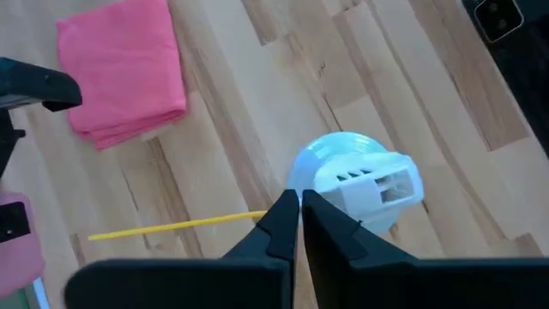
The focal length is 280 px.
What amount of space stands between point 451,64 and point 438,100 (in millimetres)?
44

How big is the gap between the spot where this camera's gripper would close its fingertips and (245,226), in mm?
219

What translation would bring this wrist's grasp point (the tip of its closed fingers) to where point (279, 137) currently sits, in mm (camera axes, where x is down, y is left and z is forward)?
(-42, 7, 211)

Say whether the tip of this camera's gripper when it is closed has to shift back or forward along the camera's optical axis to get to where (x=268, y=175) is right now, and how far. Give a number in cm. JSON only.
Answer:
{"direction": "forward", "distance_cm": 20.9}

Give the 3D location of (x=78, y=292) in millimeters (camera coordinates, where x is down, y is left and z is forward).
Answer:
(17, 25, 35)

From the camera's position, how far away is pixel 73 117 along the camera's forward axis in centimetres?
33.1

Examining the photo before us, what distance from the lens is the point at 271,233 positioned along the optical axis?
0.07 meters

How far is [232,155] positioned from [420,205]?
0.22 m

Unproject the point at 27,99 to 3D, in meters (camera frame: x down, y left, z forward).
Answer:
(-0.034, 0.144, 0.159)

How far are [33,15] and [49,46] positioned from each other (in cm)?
5.0

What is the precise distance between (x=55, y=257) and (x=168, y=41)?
0.29m

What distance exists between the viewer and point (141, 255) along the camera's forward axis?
0.32m

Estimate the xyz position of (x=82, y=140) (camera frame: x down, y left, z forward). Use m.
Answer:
(-0.022, 0.241, 0.343)

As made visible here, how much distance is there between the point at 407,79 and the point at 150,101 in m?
0.29

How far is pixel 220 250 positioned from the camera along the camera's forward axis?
1.037ft

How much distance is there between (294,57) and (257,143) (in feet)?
0.36

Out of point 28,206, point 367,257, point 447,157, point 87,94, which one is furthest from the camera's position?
point 87,94

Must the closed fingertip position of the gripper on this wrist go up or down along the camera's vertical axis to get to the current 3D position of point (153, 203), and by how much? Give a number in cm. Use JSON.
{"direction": "down", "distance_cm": 3.6}

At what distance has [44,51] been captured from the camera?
35.8 centimetres

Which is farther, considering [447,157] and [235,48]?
[235,48]

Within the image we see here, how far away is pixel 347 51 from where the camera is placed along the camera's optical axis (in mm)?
321

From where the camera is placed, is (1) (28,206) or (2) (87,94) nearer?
(1) (28,206)

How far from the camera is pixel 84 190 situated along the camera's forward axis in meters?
0.34

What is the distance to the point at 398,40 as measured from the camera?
0.32m

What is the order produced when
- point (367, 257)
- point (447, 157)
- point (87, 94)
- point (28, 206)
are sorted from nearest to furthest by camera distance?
point (367, 257)
point (28, 206)
point (447, 157)
point (87, 94)

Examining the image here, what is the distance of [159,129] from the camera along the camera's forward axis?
335mm
